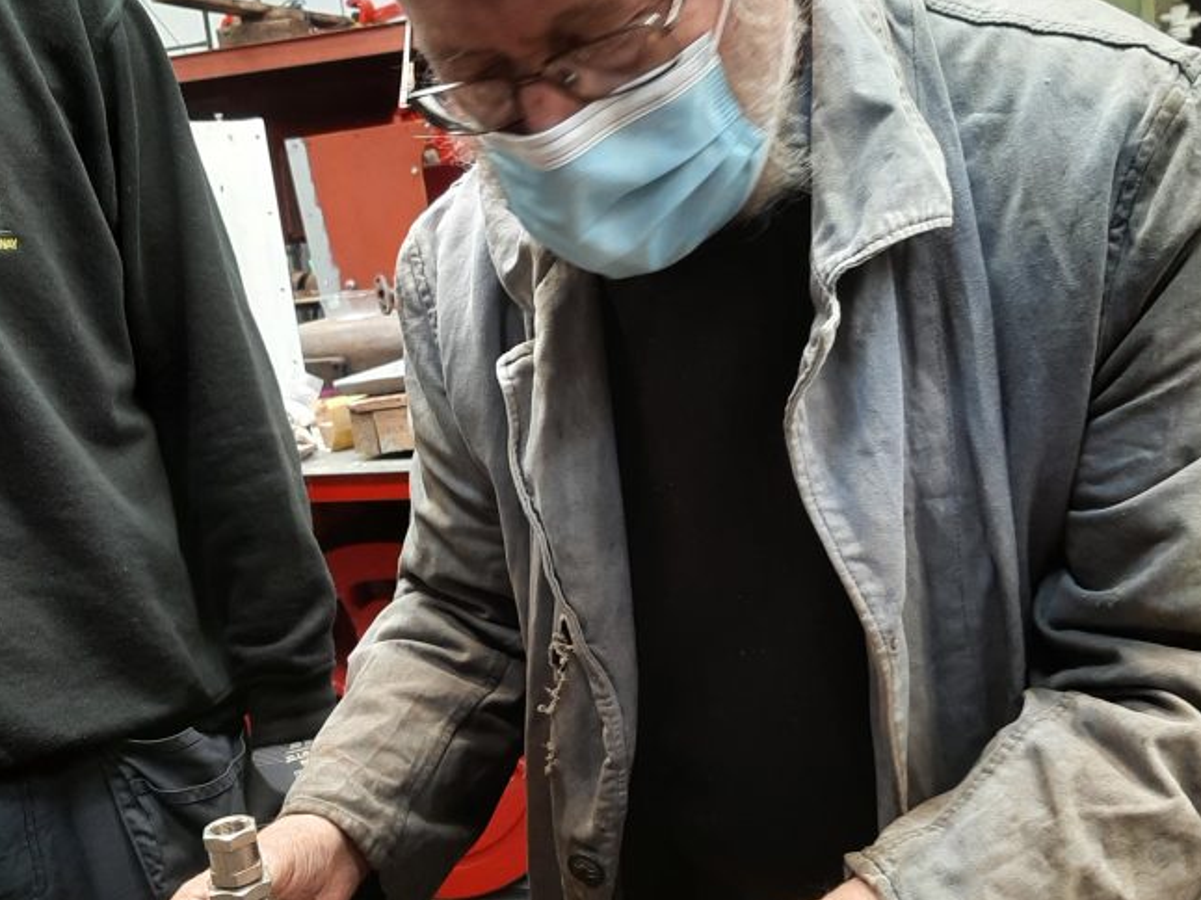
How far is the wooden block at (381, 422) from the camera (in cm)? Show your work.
Edges: (381, 396), (381, 459)
Actual size ≈ 12.2 cm
Size in the image = 459 − 396 = 63 px
Focal length ≈ 1390 px
Depth = focal length × actual size / size in the image = 1390 × 12.2 / 63 = 269.2 cm
